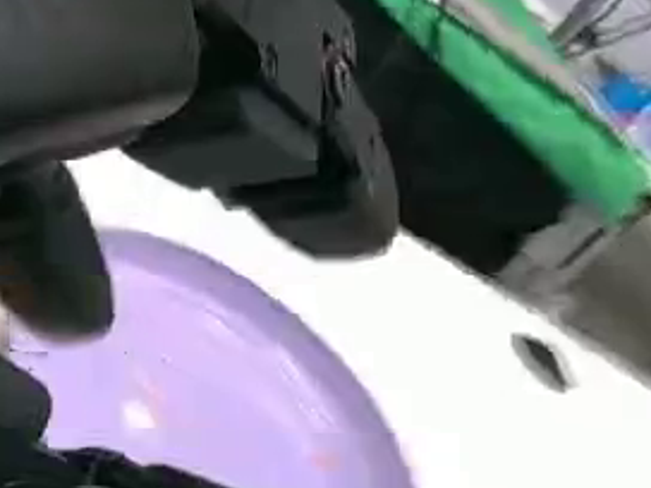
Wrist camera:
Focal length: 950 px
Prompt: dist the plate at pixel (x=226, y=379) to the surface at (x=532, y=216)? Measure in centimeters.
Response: Estimated: 75.6 centimeters.

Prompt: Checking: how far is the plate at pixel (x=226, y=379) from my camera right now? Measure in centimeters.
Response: 42.2 centimeters, roughly.

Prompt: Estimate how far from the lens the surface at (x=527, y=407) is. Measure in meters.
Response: About 0.659 meters from the camera.

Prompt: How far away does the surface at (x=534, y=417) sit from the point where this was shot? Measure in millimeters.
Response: Roughly 654 millimeters.

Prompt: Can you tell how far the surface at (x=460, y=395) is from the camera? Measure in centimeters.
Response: The surface at (x=460, y=395) sits about 60.0 centimeters away.

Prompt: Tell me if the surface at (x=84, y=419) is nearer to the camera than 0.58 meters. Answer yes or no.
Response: Yes.

